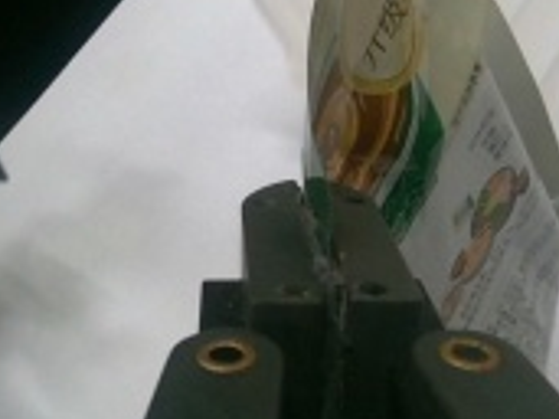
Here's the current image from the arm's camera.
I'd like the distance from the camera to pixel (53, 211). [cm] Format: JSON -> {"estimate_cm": 47.0}
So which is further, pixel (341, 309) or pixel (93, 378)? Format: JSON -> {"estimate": "pixel (93, 378)"}
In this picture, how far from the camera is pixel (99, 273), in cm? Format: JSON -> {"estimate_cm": 41.0}
